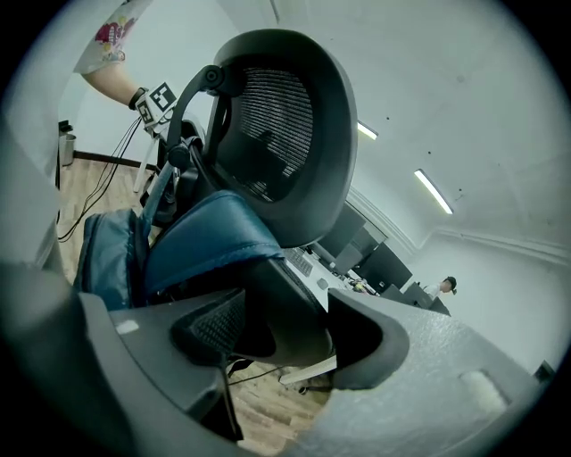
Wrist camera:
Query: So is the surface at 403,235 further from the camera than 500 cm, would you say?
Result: no
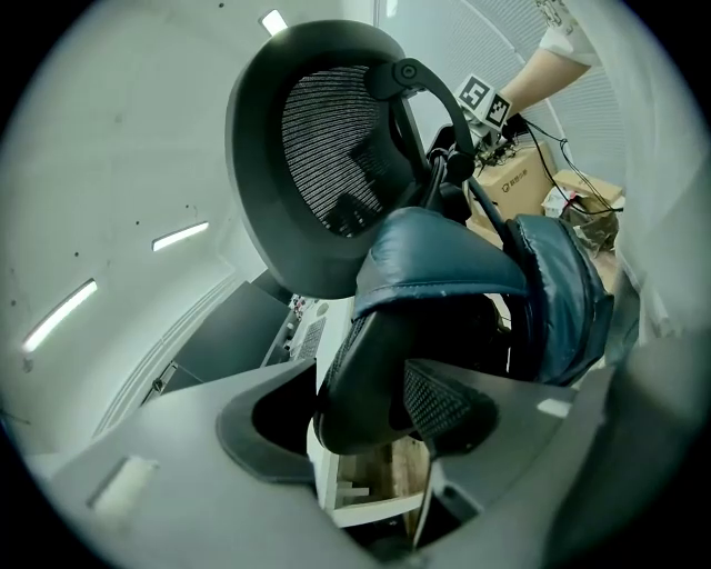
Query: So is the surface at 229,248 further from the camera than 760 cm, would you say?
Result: no
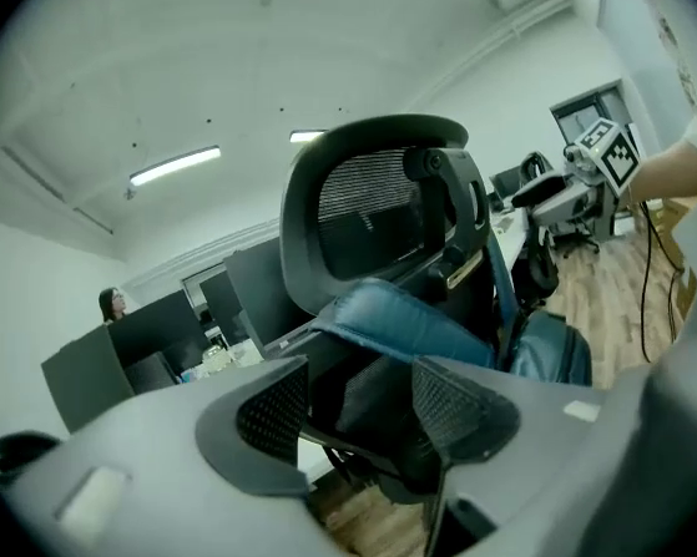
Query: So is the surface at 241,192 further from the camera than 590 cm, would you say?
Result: no
